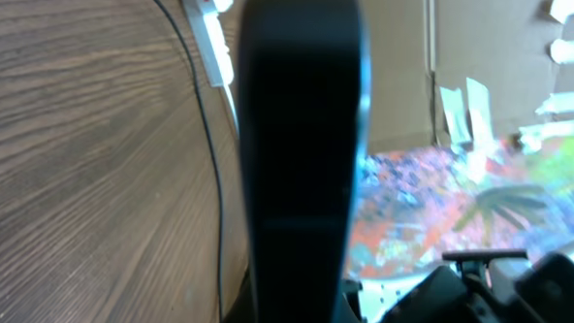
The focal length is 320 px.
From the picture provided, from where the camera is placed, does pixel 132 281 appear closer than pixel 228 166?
Yes

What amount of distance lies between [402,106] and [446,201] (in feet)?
1.196

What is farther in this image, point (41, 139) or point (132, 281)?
point (132, 281)

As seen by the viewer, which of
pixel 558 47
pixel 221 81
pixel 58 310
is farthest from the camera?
pixel 558 47

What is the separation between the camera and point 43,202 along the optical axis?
0.206 meters

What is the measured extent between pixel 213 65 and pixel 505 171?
3.003 feet

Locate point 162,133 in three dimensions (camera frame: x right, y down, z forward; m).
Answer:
(-0.135, -0.031, 0.345)

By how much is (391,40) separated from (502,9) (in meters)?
0.270

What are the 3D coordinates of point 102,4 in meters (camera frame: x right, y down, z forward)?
(-0.164, -0.140, 0.282)

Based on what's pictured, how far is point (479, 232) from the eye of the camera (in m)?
1.038

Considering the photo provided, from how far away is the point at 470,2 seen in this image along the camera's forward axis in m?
0.747

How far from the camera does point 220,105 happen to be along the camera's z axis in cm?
51.0

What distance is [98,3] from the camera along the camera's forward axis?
0.277 m

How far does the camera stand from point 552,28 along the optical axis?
75.0 centimetres

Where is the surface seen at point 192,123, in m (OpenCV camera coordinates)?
(-0.122, -0.049, 0.414)

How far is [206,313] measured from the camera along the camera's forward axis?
1.231 ft

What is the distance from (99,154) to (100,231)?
0.061 meters

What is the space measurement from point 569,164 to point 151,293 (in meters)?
1.138

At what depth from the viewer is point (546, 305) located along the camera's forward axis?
6.58 inches

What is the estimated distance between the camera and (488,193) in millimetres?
971

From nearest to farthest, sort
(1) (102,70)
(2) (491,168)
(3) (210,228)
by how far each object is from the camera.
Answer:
(1) (102,70) < (3) (210,228) < (2) (491,168)

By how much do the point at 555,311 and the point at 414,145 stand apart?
2.665 ft
